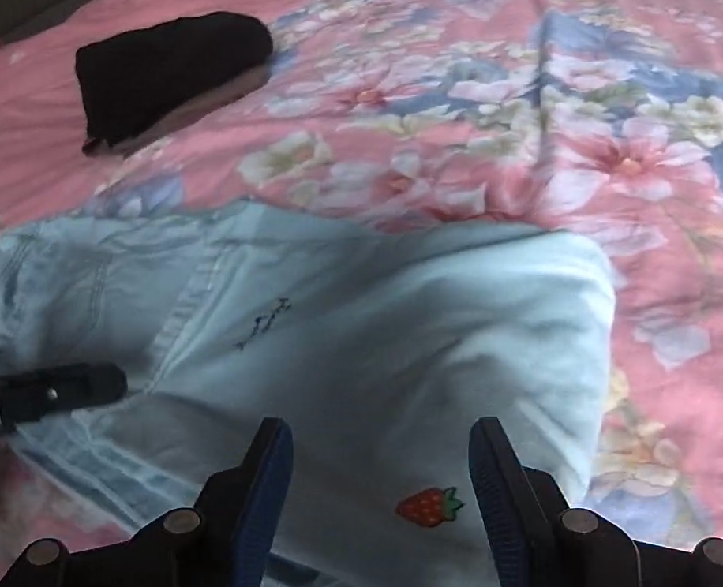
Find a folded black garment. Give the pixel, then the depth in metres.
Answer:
(173, 73), 0.493 metres

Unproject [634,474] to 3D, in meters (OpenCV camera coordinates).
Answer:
(0.096, 0.064, 0.144)

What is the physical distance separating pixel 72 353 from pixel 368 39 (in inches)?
18.82

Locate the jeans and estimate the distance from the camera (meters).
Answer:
(387, 334), 0.186 meters

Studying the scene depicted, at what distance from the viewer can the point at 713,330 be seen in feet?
0.560

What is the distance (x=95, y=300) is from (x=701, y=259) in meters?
0.347

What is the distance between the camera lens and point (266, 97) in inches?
18.85

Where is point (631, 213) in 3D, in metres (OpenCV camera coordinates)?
(0.148, -0.045, 0.236)

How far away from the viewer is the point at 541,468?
5.30 inches

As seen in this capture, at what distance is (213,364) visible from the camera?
0.228 metres

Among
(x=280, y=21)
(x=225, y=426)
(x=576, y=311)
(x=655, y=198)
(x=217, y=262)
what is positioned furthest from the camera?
(x=280, y=21)

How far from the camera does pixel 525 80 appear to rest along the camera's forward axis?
379mm

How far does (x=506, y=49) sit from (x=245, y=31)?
297mm

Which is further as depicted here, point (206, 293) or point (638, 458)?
point (206, 293)

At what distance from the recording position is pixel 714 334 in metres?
0.169

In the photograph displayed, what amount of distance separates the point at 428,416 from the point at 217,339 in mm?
129

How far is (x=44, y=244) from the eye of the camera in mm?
332

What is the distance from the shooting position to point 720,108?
281 millimetres
